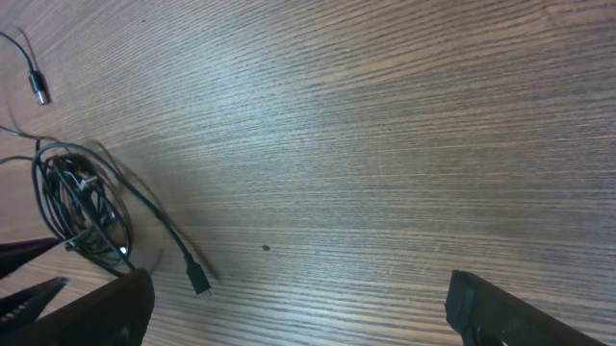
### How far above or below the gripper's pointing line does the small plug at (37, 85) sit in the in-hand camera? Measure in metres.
0.022 meters up

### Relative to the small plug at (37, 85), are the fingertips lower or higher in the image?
lower

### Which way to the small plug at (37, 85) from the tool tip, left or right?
left

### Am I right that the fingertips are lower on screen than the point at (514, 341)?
no

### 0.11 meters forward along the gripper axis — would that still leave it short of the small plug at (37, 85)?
yes

